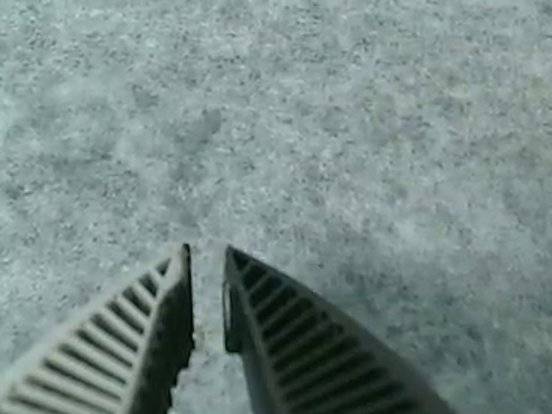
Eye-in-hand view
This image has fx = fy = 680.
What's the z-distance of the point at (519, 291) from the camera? 16.0 centimeters
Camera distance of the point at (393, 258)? 16.3 centimeters
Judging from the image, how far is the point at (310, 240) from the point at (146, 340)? 7.1 centimeters
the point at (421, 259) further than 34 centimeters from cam nope
